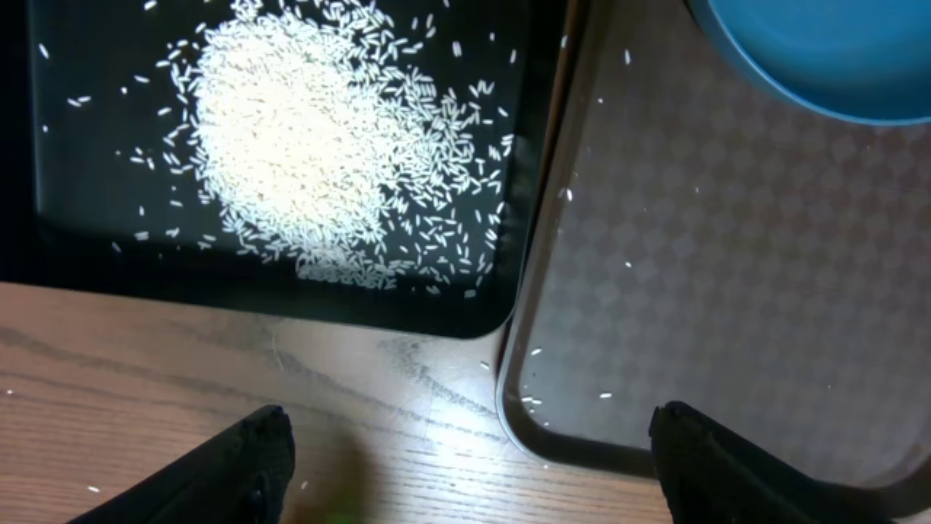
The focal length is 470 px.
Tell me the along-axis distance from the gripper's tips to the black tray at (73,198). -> About 16.9 centimeters.
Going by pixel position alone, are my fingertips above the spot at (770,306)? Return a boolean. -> False.
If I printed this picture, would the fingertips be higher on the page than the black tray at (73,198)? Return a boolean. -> False.
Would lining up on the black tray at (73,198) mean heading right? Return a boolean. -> False
